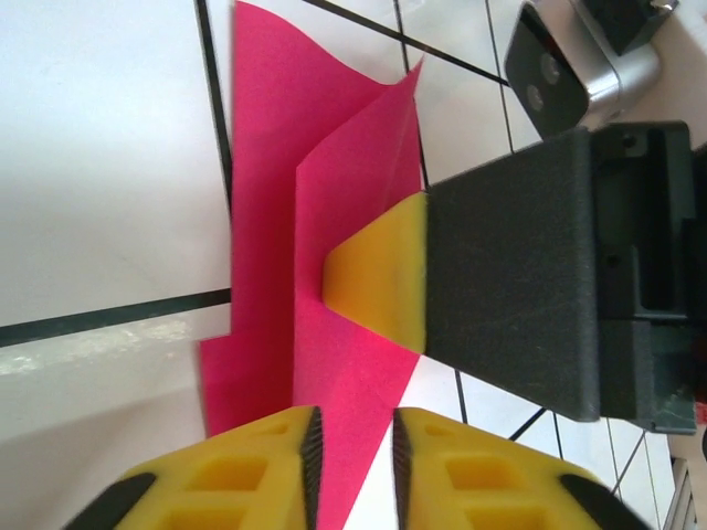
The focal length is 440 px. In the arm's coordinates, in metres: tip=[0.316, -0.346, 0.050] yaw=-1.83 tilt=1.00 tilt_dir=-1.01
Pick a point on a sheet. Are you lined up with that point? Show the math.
Sheet: at (289, 166)
Spot straight below the gripper: (252, 410)
Error right in the picture ≈ 0.009 m
Error up in the picture ≈ 0.075 m
Picture right, in the arm's axes = (cos(yaw), sin(yaw)) = (cos(-1.83), sin(-1.83)) = (-0.256, -0.967)
Picture up, in the arm's axes = (-sin(yaw), cos(yaw)) = (0.967, -0.256)
Move = error right × picture right + error up × picture up = 0.009 × (-0.256, -0.967) + 0.075 × (0.967, -0.256) = (0.070, -0.028) m
Target = tip + move = (0.316, -0.346) + (0.070, -0.028) = (0.386, -0.374) m
Distance to move = √(0.070² + (-0.028)²) = 0.075 m
Lined up (within 0.02 m)? 0.075 ≥ 0.02, so no
